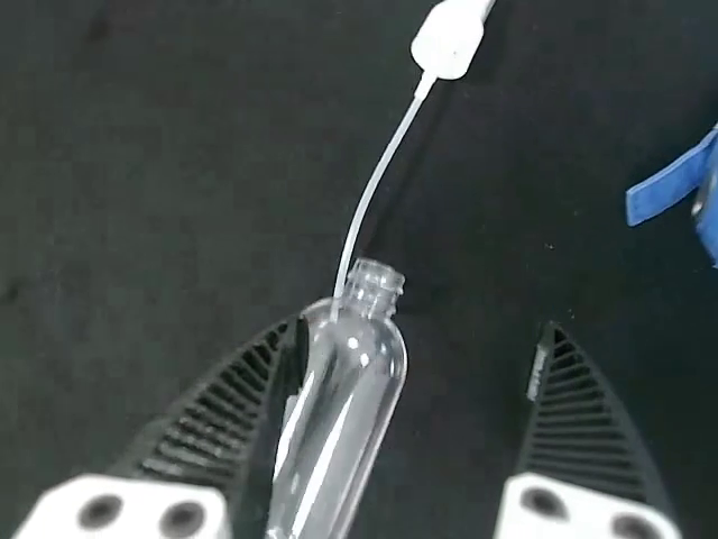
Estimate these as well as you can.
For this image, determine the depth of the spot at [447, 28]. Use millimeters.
I'd estimate 199 millimeters.
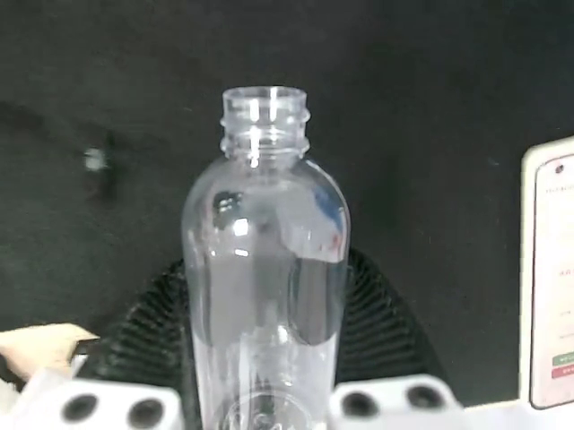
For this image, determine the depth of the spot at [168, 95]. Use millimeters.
I'd estimate 167 millimeters.
